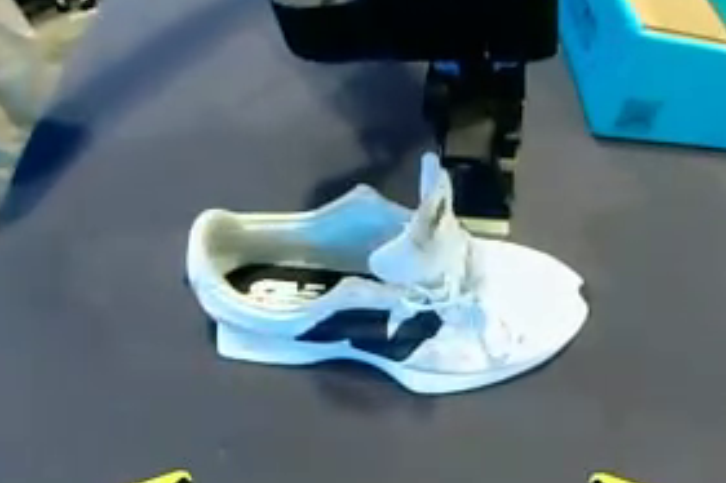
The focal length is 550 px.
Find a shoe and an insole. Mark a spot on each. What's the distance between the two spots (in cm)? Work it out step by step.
Shoe: pixel (370, 282), depth ≈ 33.3 cm
Insole: pixel (272, 285), depth ≈ 40.2 cm
Difference in the image plane ≈ 7.7 cm
Depth difference = 40.2 - 33.3 = 6.9 cm
Distance = √(difference in the image plane² + depth difference²) = √(7.7² + 6.9²) = 10.3 cm
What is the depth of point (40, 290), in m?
0.44
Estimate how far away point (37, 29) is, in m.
1.86
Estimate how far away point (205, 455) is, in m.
0.38
